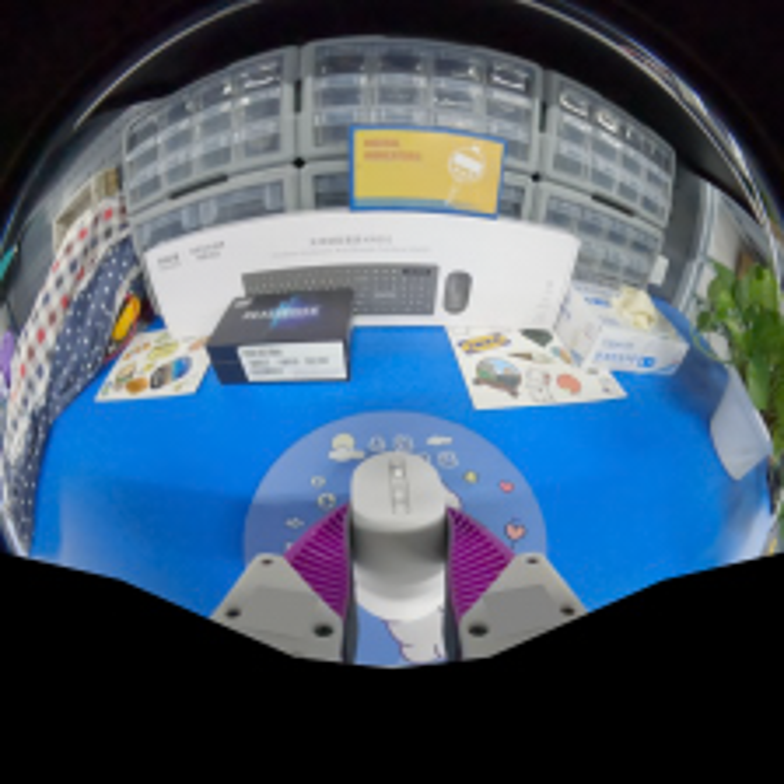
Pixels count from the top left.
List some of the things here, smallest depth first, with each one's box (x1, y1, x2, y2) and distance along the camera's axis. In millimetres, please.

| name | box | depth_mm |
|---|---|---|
| yellow card | [350, 126, 504, 217] | 226 |
| black box | [206, 290, 354, 385] | 264 |
| white tissue box | [556, 280, 690, 374] | 296 |
| white keyboard box | [144, 210, 578, 336] | 311 |
| sticker sheet | [98, 329, 210, 402] | 312 |
| sticker sheet | [448, 329, 626, 410] | 312 |
| gray plastic drawer cabinet | [532, 182, 662, 287] | 335 |

